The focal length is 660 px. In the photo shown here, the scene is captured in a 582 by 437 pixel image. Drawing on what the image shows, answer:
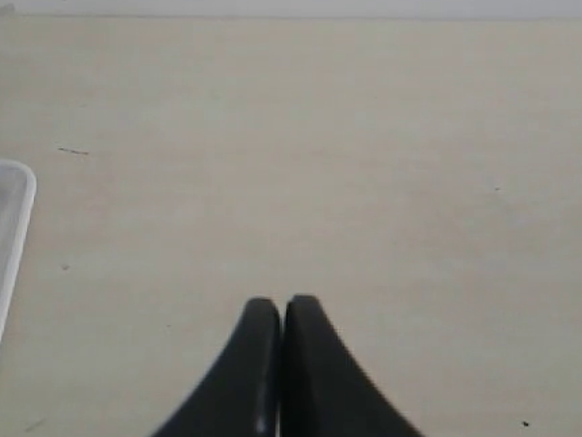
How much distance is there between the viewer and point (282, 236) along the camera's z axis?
0.400m

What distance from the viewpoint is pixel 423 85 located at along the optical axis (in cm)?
55.6

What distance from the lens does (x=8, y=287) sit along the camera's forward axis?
35.4 centimetres

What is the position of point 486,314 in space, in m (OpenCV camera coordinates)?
(0.103, 0.051, 0.359)

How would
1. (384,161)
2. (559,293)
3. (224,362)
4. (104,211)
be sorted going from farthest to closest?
1. (384,161)
2. (104,211)
3. (559,293)
4. (224,362)

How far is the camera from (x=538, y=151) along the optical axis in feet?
1.588

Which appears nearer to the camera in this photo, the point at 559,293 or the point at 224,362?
the point at 224,362

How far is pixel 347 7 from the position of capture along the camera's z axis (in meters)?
0.650

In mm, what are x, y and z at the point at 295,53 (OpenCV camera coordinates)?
(4, -150, 595)

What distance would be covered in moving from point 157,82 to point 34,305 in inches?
9.76

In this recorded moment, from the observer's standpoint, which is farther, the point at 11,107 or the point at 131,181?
the point at 11,107

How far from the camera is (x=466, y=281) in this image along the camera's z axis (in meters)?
0.377

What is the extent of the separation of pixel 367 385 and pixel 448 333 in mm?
269

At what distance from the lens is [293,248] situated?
392 mm

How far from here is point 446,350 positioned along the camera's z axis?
0.339 metres

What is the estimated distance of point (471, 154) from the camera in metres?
0.477

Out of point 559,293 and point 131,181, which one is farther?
point 131,181

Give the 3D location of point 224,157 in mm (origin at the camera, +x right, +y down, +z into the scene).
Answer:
(-46, -43, 463)

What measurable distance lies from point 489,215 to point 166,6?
1.267 ft

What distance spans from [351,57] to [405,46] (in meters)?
0.059

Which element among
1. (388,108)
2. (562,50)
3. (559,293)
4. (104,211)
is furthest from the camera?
(562,50)

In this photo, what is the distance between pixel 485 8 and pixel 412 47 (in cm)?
10.7

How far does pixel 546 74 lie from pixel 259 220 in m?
0.323
